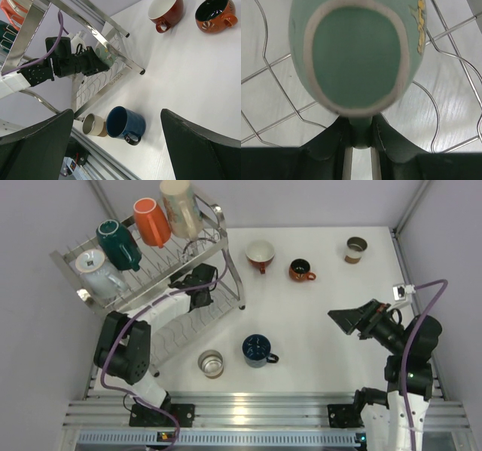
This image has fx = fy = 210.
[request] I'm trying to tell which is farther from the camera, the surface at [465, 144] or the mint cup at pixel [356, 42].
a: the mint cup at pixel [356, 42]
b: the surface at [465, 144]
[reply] b: the surface at [465, 144]
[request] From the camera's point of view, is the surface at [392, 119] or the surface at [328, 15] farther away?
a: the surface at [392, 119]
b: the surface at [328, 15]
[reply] a: the surface at [392, 119]
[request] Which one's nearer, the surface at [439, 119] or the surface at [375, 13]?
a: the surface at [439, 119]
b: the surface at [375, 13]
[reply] b: the surface at [375, 13]
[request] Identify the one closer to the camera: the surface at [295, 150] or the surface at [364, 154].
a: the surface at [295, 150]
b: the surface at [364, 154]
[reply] a: the surface at [295, 150]
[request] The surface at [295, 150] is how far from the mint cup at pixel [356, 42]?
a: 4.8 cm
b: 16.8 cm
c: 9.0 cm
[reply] a: 4.8 cm
